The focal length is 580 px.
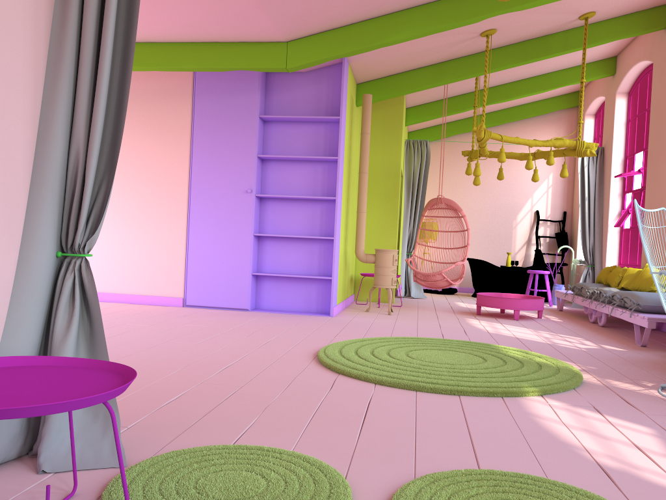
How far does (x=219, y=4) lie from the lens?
16.8 feet

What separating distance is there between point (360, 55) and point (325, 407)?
16.4ft

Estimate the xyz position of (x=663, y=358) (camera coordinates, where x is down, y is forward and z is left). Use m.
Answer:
(0.89, 5.04, -2.89)

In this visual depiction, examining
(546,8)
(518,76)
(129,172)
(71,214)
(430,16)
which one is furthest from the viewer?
(518,76)

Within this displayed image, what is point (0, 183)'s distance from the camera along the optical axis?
2.05 m

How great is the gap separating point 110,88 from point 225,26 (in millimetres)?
3630

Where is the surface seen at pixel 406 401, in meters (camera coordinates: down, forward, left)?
(0.80, 3.20, -0.41)

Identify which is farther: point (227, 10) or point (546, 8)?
point (546, 8)

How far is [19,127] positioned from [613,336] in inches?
241

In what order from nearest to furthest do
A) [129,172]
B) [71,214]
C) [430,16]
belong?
1. [71,214]
2. [430,16]
3. [129,172]

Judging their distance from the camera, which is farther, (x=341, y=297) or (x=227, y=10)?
(x=341, y=297)

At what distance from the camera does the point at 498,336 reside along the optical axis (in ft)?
19.4

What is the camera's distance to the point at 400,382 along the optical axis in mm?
3491

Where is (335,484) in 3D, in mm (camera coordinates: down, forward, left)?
(778, 1969, -8)

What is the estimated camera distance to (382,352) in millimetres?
4358

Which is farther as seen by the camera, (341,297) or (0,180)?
(341,297)

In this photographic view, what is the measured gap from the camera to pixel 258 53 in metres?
6.05

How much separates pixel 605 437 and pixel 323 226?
15.3ft

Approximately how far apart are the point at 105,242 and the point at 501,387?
5444 millimetres

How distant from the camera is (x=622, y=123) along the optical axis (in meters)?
9.29

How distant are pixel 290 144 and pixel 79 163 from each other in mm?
4903

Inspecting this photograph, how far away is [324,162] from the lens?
7008 mm

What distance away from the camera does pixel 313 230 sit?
23.1 feet
